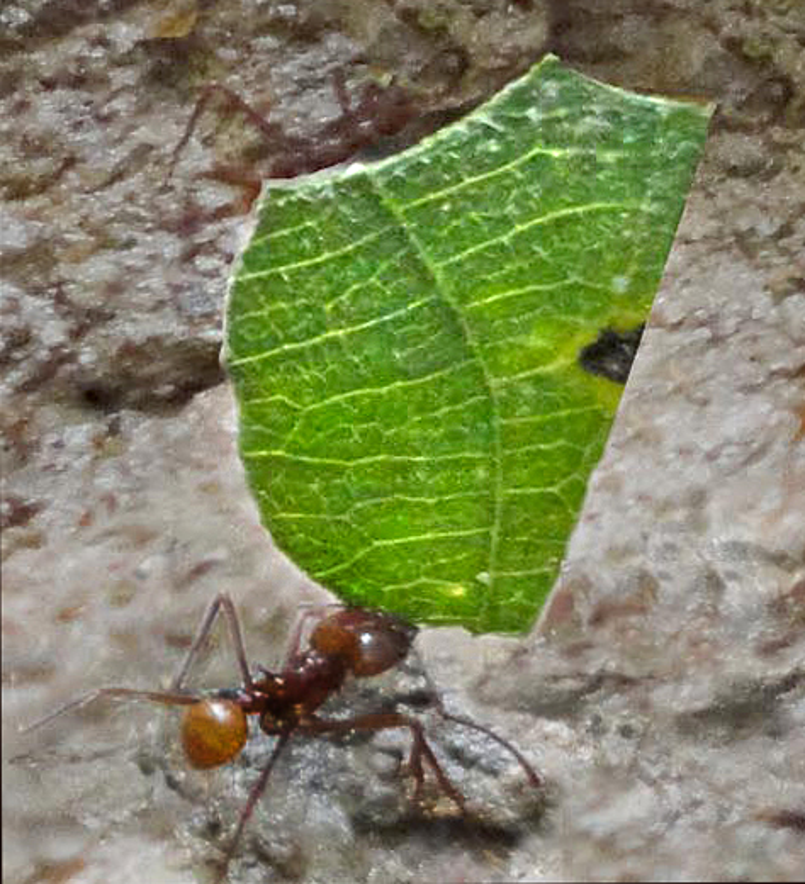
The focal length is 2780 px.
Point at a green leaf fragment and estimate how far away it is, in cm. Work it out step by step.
Pixel: (450, 343)
Edge pixels: (328, 582), (588, 83)
Span in the image = sqrt((588 - 328)^2 + (582 - 83)^2) = 563 px
Real span ≈ 2.0 cm
Distance = focal length * real span / span in the image = 2780 * 2.0 / 563 = 9.9 cm
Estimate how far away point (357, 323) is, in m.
0.10
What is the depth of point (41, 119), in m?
0.10
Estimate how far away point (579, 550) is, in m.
0.10
